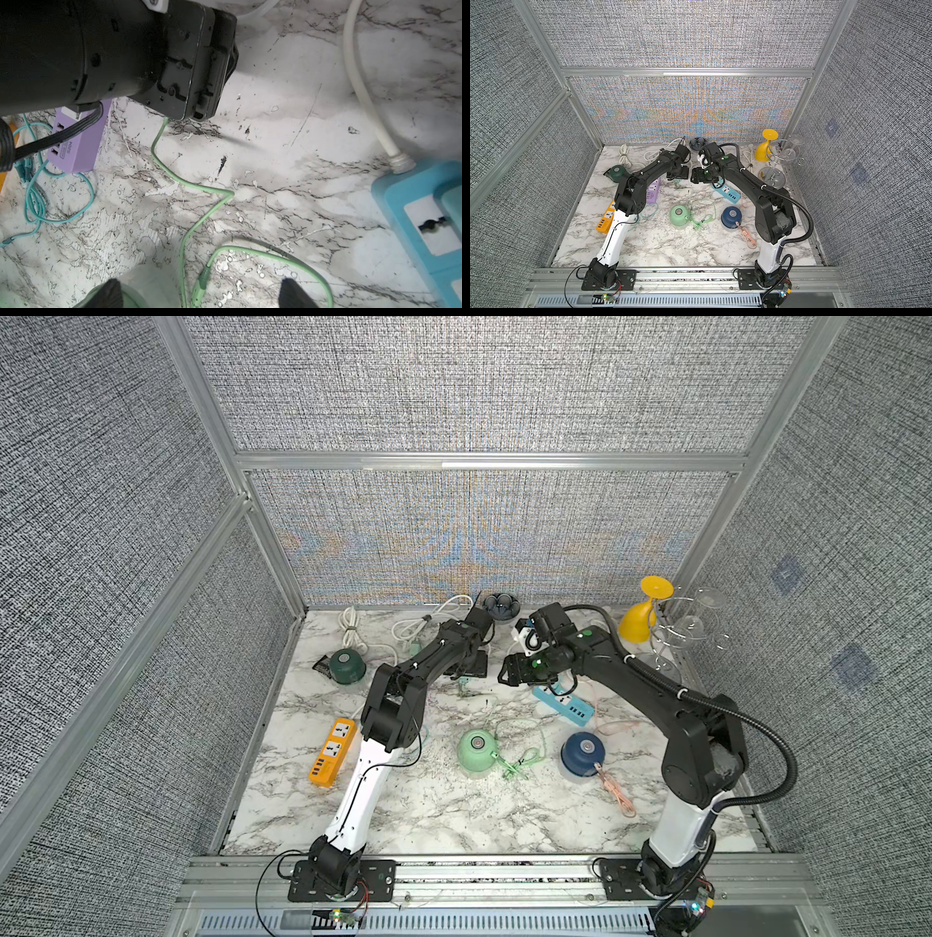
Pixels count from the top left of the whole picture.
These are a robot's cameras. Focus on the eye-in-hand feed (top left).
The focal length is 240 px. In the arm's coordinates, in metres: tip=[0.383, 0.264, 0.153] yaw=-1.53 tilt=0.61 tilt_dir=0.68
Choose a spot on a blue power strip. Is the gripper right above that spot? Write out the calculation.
Blue power strip: pixel (456, 248)
Going straight down, the gripper lands at: (259, 220)
Error right in the image ≈ 0.126 m
Error up in the image ≈ 0.001 m
Image right, in the arm's axes = (cos(yaw), sin(yaw)) = (cos(-1.53), sin(-1.53)) = (0.041, -0.999)
Image up, in the arm's axes = (-sin(yaw), cos(yaw)) = (0.999, 0.041)
Move = error right × image right + error up × image up = 0.126 × (0.041, -0.999) + 0.001 × (0.999, 0.041) = (0.006, -0.126) m
Goal = tip + move = (0.383, 0.264) + (0.006, -0.126) = (0.389, 0.138) m
Length of the move = √(0.006² + (-0.126)²) = 0.126 m
Lined up (within 0.02 m)? 0.126 ≥ 0.02, so no
